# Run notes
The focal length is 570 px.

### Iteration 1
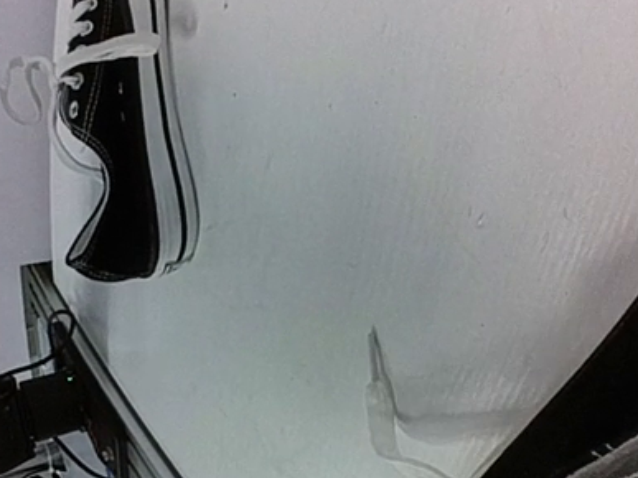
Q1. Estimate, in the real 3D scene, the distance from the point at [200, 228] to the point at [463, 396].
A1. 18.4 cm.

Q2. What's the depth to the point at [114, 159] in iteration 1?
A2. 29.6 cm.


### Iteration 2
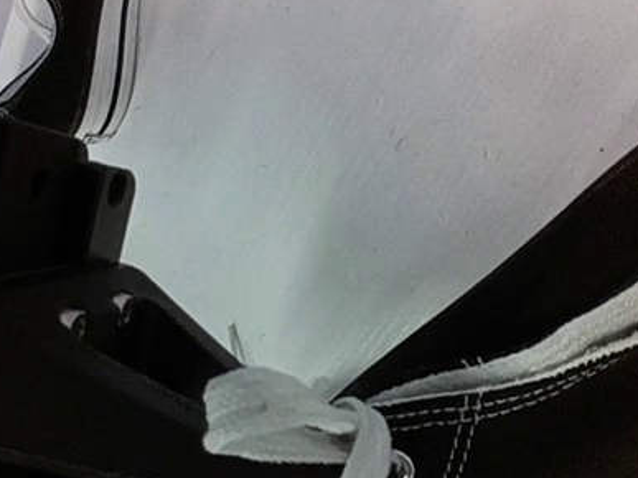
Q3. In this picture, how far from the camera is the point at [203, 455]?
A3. 8.0 cm.

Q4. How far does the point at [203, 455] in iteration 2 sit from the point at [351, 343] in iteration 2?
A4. 10.8 cm.


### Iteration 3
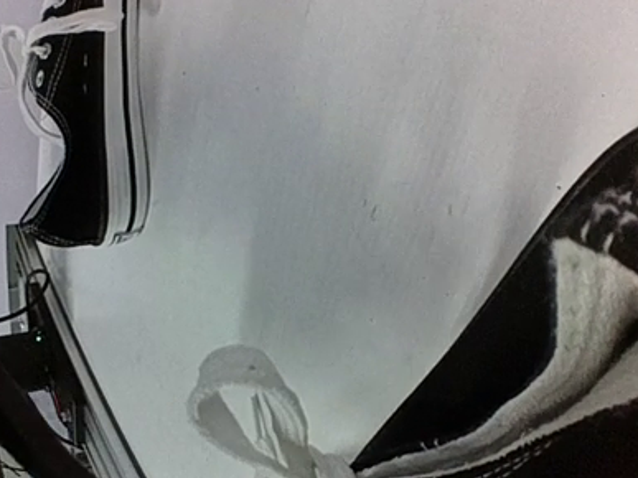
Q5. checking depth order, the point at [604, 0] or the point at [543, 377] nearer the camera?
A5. The point at [543, 377].

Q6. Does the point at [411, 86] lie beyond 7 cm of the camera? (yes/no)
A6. Yes.


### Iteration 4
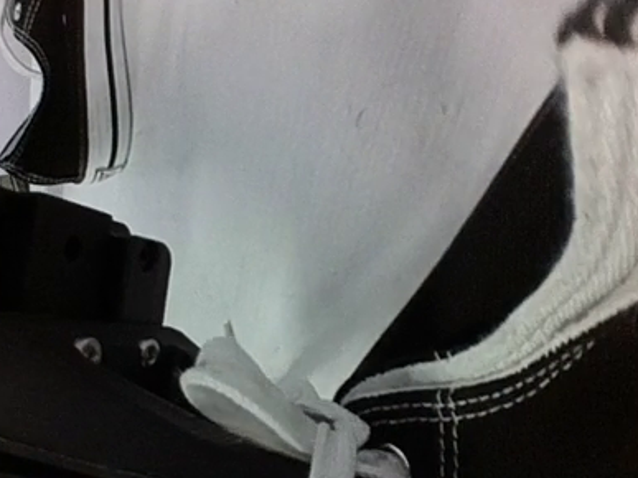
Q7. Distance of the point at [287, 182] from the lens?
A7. 18.2 cm.

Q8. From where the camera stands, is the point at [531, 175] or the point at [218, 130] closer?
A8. The point at [531, 175].

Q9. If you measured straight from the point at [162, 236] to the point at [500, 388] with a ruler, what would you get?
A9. 22.8 cm.

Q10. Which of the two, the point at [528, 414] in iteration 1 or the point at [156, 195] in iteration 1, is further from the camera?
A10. The point at [156, 195] in iteration 1.

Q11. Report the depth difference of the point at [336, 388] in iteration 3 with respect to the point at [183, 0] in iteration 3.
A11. -7.4 cm.

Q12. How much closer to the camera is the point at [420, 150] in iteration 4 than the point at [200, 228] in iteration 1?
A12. 17.9 cm.

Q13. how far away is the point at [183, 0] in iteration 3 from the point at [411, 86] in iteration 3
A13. 16.4 cm.

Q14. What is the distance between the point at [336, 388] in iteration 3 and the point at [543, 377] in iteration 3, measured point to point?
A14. 12.4 cm.

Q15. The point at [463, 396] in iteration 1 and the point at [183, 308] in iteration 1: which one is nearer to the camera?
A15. The point at [463, 396] in iteration 1.

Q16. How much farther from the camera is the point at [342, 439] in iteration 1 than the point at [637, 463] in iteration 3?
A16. 16.5 cm.

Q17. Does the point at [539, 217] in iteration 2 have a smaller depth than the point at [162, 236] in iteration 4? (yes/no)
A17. Yes.

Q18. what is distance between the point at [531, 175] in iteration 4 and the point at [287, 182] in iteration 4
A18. 11.2 cm.

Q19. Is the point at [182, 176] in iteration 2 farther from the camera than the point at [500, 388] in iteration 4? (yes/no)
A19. Yes.

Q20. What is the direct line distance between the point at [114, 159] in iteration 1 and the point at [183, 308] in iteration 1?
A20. 10.6 cm.

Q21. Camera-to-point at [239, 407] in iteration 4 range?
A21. 8.9 cm.

